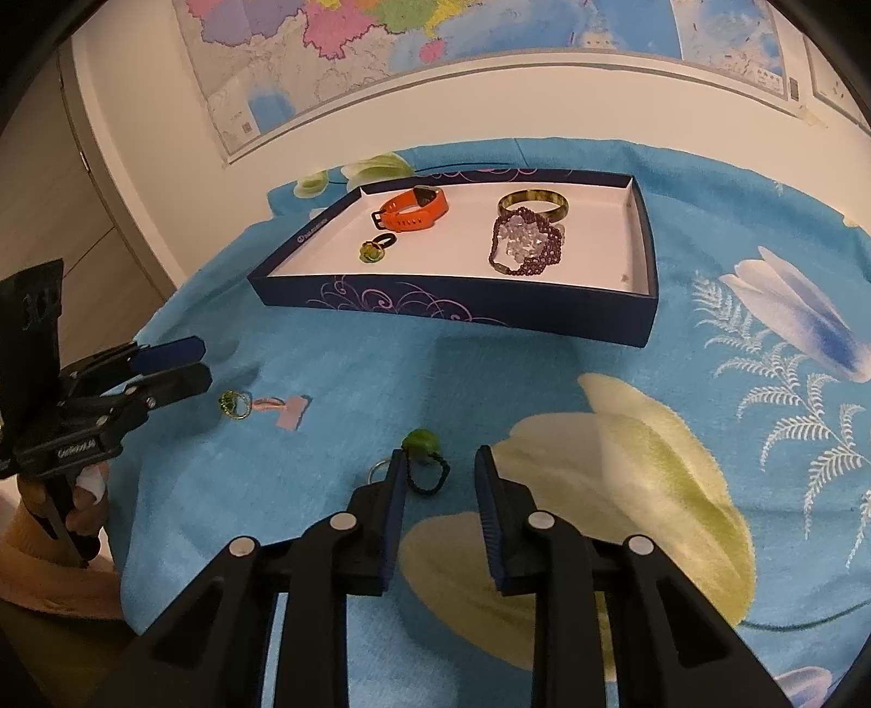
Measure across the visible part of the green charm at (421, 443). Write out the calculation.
Physical size ~ 1.3 cm
Endpoints: (410, 432), (433, 455)
Size in the image = sqrt((433 - 410)**2 + (455 - 432)**2) = 33 px
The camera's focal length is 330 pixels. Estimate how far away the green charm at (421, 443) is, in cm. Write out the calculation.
Distance = focal length * physical size / size in the image = 330 * 1.3 / 33 = 13.0 cm
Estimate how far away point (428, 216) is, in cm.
26.6
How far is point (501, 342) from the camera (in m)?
0.169
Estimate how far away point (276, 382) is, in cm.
19.4
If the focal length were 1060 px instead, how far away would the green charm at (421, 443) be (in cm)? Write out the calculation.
Distance = focal length * physical size / size in the image = 1060 * 1.3 / 33 = 41.8 cm
